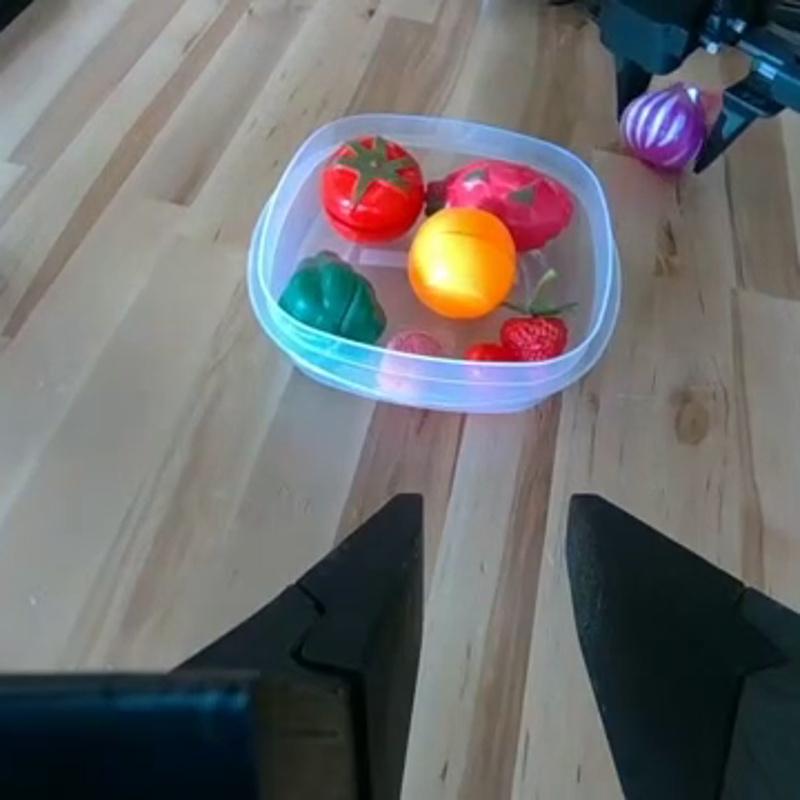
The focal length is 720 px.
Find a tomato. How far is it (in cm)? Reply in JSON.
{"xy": [372, 190], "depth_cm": 35.2}
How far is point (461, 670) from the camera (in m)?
0.27
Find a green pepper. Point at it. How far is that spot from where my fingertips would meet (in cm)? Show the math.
Where the fingertips would meet: at (510, 532), depth ~ 11.0 cm
Green pepper: at (332, 298), depth ~ 31.6 cm
Ahead = object depth - fingertip depth = 31.6 - 11.0 = 20.6 cm
Right of the fingertips ~ -5.9 cm
Down from the fingertips ~ -6.6 cm
Total distance = sqrt(ahead**2 + right**2 + down**2) = sqrt(20.6**2 + (-5.9)**2 + (-6.6)**2) = 22.4 cm
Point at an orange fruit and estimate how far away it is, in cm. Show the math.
Location: (465, 263)
Edge pixels: (462, 207), (462, 318)
Span in the image = 318 - 207 = 111 px
Actual span ~ 5.3 cm
Distance from the camera = focal length * actual span / span in the image = 720 * 5.3 / 111 = 34.4 cm
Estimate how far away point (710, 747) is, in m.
0.06
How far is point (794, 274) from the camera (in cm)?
41.2
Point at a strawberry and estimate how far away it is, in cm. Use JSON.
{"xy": [532, 334], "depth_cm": 32.6}
